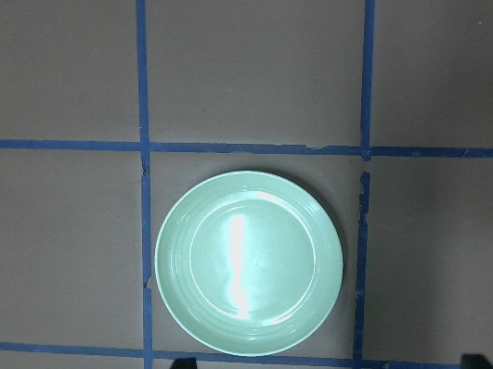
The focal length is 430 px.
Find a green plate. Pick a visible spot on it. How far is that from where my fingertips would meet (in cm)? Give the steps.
Where the fingertips would meet: at (325, 365), depth ~ 16.0 cm
Green plate: at (248, 262), depth ~ 48.1 cm
Forward = object depth - fingertip depth = 48.1 - 16.0 = 32.1 cm
Right of the fingertips ~ -6.3 cm
Down from the fingertips ~ 0.1 cm
Total distance = sqrt(forward**2 + right**2 + down**2) = sqrt(32.1**2 + (-6.3)**2 + 0.1**2) = 32.7 cm
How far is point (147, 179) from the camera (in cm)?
48.0
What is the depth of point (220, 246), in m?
0.480
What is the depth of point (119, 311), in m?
0.502
